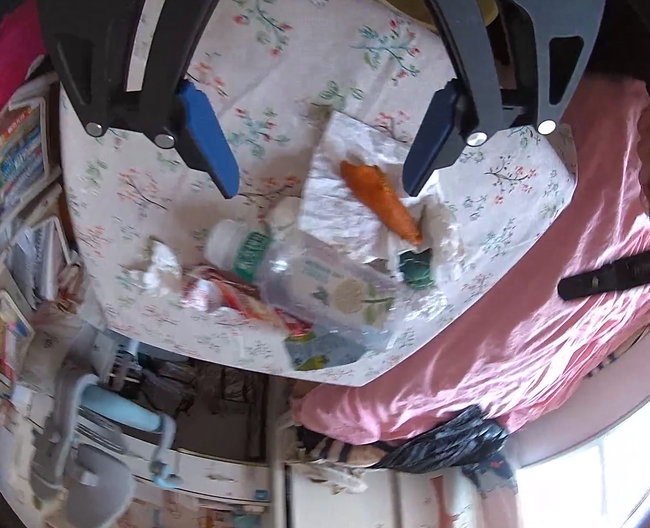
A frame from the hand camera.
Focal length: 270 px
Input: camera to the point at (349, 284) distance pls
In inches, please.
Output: 7.9 in
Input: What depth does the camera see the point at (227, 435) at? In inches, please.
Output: 52.5 in
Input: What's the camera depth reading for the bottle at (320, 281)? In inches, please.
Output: 7.8 in
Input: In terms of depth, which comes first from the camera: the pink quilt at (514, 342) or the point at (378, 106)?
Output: the point at (378, 106)
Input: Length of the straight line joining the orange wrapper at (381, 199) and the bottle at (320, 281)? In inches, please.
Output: 2.9 in
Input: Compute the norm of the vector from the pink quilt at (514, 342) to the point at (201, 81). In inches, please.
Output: 18.9 in
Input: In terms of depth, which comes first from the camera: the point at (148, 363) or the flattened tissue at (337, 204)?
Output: the flattened tissue at (337, 204)
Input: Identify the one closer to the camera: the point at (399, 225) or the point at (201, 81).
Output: the point at (201, 81)
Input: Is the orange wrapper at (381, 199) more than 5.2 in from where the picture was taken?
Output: yes
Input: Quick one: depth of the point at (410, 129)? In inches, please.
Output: 6.6 in
